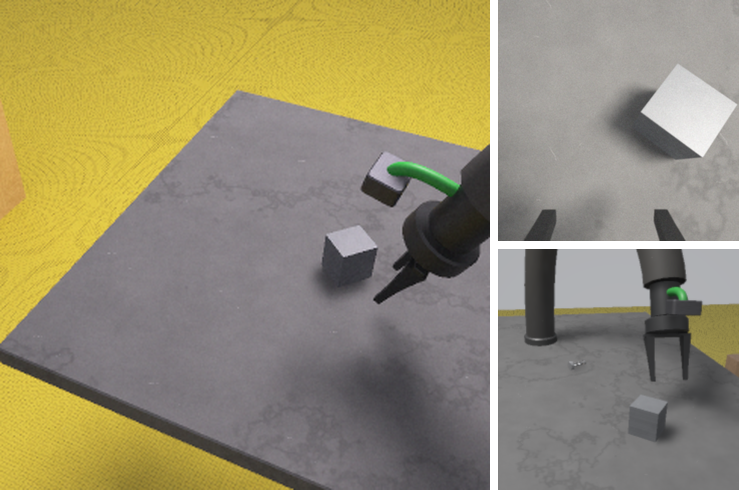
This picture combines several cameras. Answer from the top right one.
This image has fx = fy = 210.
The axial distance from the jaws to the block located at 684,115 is 3 cm.
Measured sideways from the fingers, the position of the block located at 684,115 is 5 cm to the right.
